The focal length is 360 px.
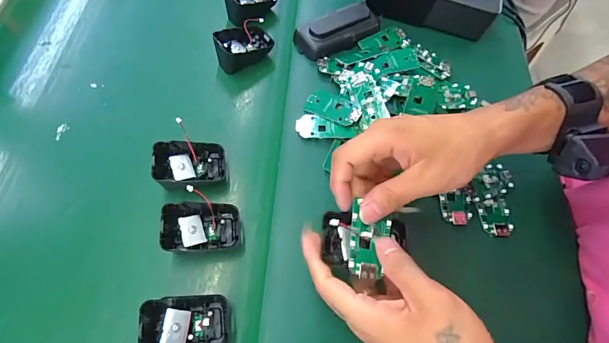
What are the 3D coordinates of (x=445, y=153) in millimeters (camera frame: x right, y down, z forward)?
(102, -13, 273)

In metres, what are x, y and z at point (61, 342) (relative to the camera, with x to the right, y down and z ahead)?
(-0.299, 0.210, 0.438)

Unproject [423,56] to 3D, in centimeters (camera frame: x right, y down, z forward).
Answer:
(14.5, -14.0, 45.0)

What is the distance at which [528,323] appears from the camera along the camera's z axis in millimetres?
373

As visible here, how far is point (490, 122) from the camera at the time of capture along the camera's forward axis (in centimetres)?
28.5

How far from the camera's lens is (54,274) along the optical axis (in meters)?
0.467

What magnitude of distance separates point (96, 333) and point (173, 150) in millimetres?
288

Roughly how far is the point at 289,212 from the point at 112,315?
31.0 centimetres

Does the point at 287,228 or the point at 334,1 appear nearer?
the point at 287,228

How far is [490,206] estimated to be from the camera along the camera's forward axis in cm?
38.1

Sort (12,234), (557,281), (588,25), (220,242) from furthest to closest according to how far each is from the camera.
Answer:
(588,25), (12,234), (557,281), (220,242)

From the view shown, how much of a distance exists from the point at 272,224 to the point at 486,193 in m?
0.216

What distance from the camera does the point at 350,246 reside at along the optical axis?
291 mm

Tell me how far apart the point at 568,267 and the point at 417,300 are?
0.222m

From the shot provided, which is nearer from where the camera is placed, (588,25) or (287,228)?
(287,228)

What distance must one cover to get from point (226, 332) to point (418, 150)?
0.215 m

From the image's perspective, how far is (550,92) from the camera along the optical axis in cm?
31.0

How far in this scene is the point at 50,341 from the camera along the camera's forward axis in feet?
1.421

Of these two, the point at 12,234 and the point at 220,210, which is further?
the point at 12,234

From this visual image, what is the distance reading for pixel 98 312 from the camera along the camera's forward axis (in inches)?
18.80

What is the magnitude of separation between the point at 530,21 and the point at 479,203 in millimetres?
617

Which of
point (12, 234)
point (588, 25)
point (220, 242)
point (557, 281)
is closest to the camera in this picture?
point (220, 242)

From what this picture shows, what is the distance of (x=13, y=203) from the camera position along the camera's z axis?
0.454m
